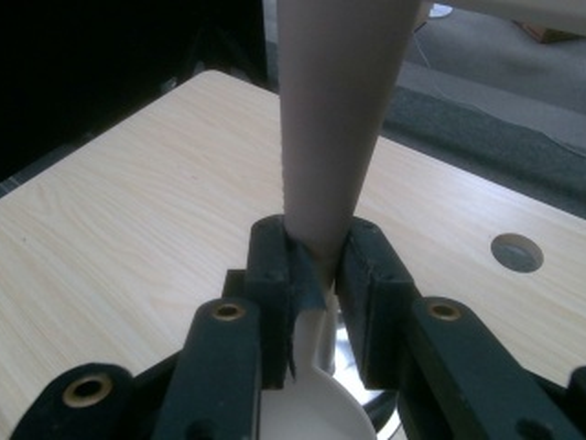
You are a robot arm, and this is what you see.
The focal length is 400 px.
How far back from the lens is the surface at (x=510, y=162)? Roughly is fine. roughly 118 centimetres
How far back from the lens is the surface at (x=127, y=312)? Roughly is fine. roughly 39 centimetres
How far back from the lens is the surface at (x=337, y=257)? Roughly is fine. roughly 10 centimetres
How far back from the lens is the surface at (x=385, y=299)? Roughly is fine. roughly 8 centimetres
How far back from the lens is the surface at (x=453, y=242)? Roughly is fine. roughly 41 centimetres
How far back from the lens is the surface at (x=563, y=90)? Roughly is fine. roughly 135 centimetres
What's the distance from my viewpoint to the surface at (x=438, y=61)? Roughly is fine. roughly 150 centimetres
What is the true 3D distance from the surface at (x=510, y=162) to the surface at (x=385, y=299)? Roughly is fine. roughly 127 centimetres
